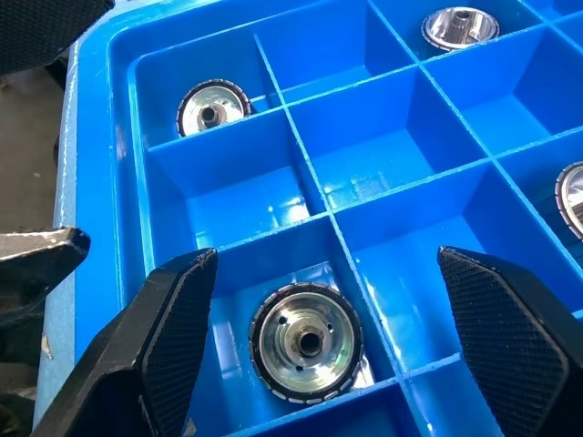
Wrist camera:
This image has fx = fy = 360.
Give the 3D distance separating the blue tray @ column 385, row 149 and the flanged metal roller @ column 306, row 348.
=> ~9.7 cm
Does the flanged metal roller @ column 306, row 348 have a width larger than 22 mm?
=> yes
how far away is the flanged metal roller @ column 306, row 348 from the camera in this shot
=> ~11.0 cm
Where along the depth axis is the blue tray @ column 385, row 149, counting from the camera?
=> ~16.3 cm
